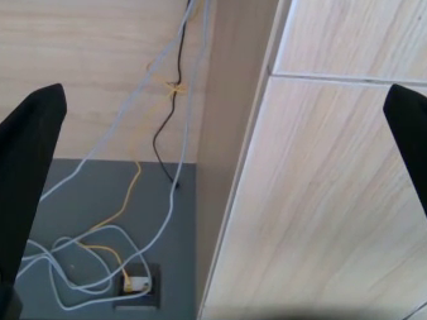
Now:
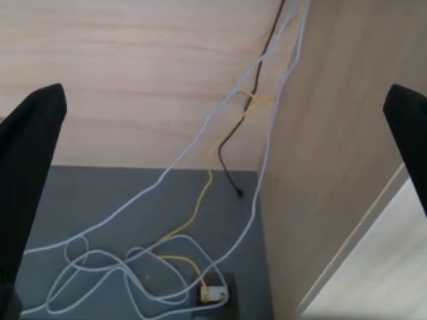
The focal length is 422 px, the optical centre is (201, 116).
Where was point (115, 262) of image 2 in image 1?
[41, 251]
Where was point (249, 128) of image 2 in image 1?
[181, 119]
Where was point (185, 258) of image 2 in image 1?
[108, 248]
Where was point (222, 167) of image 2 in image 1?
[157, 159]
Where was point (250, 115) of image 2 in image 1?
[178, 106]
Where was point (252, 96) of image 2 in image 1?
[178, 87]
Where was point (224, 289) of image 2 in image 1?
[148, 279]
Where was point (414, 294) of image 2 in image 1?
[310, 285]
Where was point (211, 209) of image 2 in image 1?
[145, 201]
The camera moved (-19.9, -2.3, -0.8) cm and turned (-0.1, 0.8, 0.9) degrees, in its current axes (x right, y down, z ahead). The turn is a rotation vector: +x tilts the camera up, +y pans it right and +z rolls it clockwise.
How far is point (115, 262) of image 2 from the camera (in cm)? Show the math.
In image 1: (41, 251)
Lens distortion: small
With the camera's turn undone = (41, 251) rotated by (0.1, -0.8, -0.9) degrees = (36, 253)
Disparity in x = 36 − 115 = -79 px
Pixels from centre = 36 − 201 = -165 px
Depth = (focal length × move right − pixels from centre × move ahead) / disparity = (422 × (-19.9) − (-165) × (-0.8)) / (-79) = (-8397.8 − 132) / (-79) = -8529.8 / (-79) = 108.0 cm
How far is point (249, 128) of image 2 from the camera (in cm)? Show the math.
In image 1: (181, 119)
Lens distortion: small
With the camera's turn undone = (181, 119) rotated by (0.1, -0.8, -0.9) degrees = (175, 119)
Disparity in x = 175 − 249 = -74 px
Pixels from centre = 175 − 201 = -26 px
Depth = (focal length × move right − pixels from centre × move ahead) / disparity = (422 × (-19.9) − (-26) × (-0.8)) / (-74) = (-8397.8 − 20.8) / (-74) = -8418.6 / (-74) = 113.8 cm
